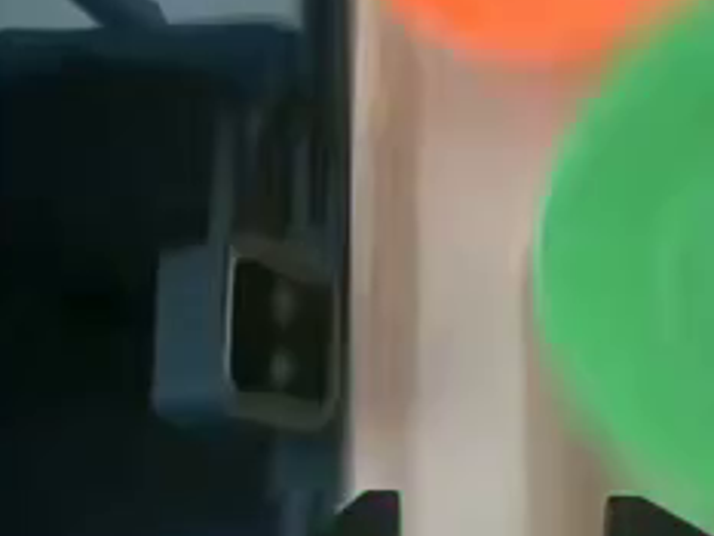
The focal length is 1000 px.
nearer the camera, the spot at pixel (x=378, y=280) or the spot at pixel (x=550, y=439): the spot at pixel (x=550, y=439)
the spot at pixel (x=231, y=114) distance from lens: 29.0 cm
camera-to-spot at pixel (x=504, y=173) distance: 27.2 cm
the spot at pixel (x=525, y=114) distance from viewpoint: 27.3 cm
